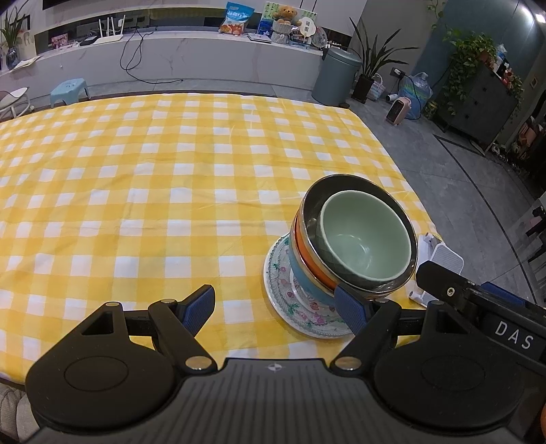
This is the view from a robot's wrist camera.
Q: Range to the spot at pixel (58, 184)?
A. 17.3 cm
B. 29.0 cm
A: B.
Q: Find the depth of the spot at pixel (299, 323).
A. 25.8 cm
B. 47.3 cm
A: A.
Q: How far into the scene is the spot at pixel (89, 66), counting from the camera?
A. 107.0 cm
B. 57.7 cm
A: A.
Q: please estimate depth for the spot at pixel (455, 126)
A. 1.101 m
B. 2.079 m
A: B.
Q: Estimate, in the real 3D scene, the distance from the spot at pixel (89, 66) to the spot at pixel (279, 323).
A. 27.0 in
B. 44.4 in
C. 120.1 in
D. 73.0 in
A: D.
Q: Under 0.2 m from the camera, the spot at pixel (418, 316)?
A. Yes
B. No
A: A.
